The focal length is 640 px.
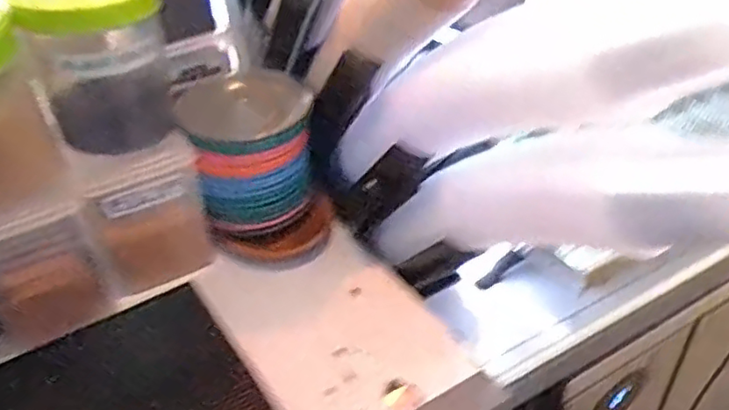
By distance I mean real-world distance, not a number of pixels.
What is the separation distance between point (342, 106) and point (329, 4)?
105mm

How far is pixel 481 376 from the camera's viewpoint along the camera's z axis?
2.049 ft

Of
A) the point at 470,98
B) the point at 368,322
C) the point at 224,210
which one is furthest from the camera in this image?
the point at 224,210

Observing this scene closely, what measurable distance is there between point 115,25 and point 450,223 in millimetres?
385

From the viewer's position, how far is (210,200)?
746mm

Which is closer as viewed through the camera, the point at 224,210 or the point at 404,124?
the point at 404,124

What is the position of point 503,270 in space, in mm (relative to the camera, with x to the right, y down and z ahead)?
(181, 86, 822)

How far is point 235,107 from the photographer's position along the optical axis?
76.9 cm

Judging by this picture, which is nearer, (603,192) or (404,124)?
(603,192)

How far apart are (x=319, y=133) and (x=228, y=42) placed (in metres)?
0.196

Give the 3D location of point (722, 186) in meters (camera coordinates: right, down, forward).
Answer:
(0.217, -0.011, 0.385)

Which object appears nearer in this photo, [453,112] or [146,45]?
[453,112]

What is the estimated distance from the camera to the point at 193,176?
71.7 centimetres

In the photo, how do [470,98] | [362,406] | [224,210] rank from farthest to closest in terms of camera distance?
[224,210], [362,406], [470,98]

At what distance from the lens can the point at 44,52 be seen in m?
0.638

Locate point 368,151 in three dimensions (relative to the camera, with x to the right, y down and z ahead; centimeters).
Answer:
(0.6, -5.6, 70.1)

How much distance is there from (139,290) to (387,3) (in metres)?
0.435

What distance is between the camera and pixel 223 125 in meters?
0.774

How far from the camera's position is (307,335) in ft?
2.264

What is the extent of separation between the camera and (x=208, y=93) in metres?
0.740

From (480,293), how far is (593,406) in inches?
10.99

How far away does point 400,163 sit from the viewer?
668mm

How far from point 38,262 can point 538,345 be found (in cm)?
55.7
